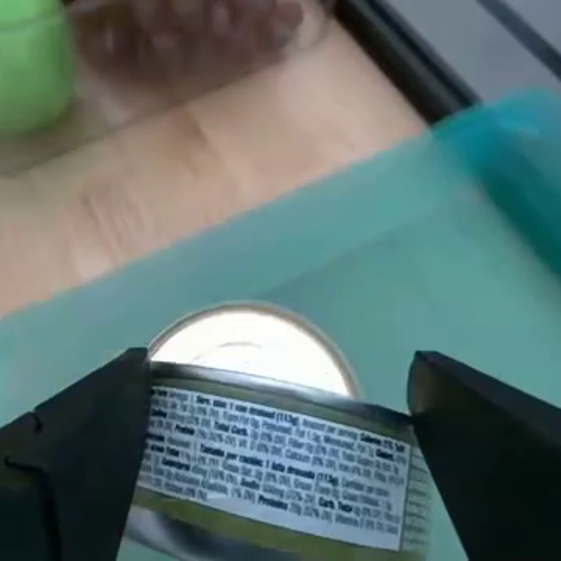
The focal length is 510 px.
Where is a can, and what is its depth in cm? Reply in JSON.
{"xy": [285, 476], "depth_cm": 9.1}
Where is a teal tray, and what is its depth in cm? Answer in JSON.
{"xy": [486, 248], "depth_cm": 23.7}
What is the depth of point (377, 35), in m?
0.28
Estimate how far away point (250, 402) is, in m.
0.10
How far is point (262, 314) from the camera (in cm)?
17.8
